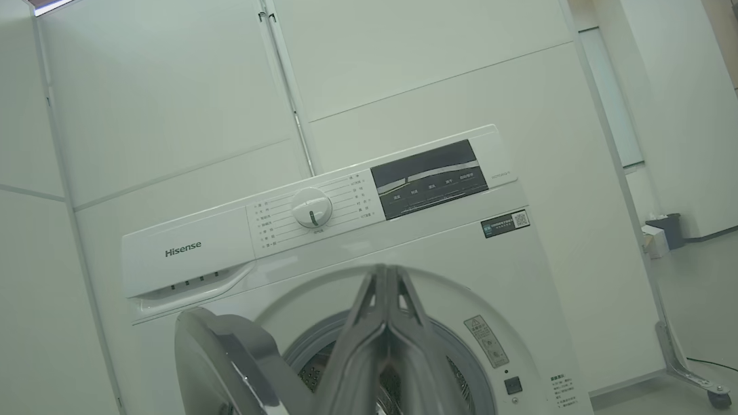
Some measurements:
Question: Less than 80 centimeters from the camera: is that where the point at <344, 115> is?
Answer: No.

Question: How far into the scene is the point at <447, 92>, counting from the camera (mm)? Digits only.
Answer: 1091

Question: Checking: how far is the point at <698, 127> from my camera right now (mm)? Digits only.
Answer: 2450

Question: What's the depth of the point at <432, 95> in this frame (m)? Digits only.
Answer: 1.096

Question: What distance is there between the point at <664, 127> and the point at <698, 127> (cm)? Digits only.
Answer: 25.5

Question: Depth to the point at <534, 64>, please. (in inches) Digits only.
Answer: 42.3

